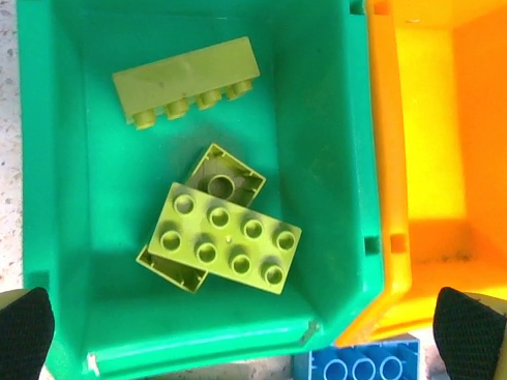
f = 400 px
[request] Is the blue brick at column 362, row 372's pixel x-coordinate less than half the image width?
[reply] no
[request] Would an arrow drawn from the gripper pointing away from the blue brick at column 362, row 372 aim to the right or left?
[reply] left
[request] If you swept your gaze across the photo from one side edge to the other, which edge, right or left, should you start from to reach the green container at column 52, row 175 as early as possible?
[reply] left
[request] If only the left half of the picture were kept, would the part of the green container at column 52, row 175 be cropped out?
[reply] no
